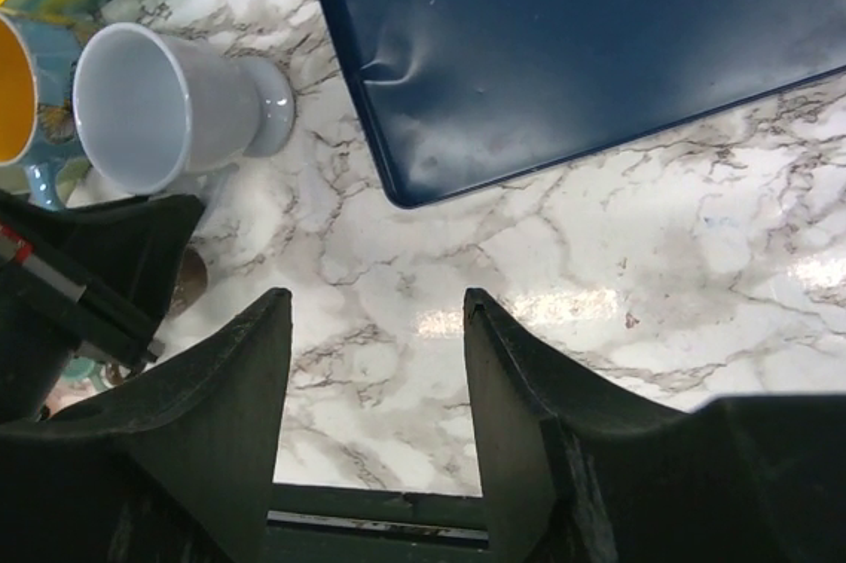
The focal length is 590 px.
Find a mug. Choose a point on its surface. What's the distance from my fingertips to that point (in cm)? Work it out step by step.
Where the fingertips would meet: pixel (377, 304), depth ~ 14.9 cm
Mug: pixel (8, 61), depth ~ 35.3 cm
Forward = object depth - fingertip depth = 35.3 - 14.9 = 20.4 cm
Right of the fingertips ~ -23.4 cm
Down from the fingertips ~ -12.1 cm
Distance = sqrt(forward**2 + right**2 + down**2) = sqrt(20.4**2 + (-23.4)**2 + (-12.1)**2) = 33.3 cm
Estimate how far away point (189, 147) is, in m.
0.281
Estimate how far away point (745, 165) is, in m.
0.271
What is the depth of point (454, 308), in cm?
34.9
